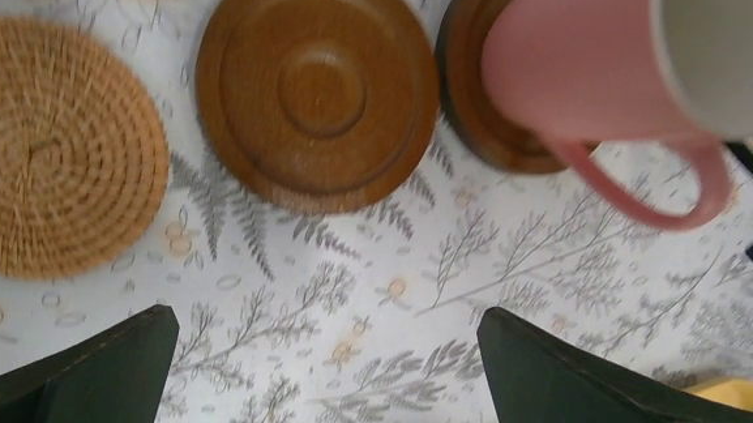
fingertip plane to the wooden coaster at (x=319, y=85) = 11.7 cm
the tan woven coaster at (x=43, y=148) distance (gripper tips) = 13.1 cm
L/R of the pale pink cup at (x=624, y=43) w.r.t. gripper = Right
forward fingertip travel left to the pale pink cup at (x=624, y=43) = 6.6 cm
